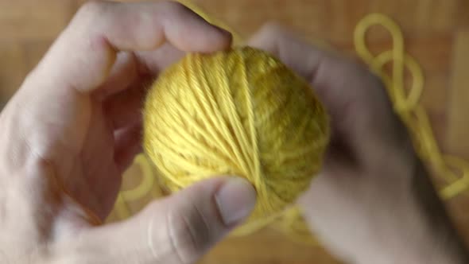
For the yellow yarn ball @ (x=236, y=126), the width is 64 mm.
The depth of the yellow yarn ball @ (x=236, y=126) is 237 mm.
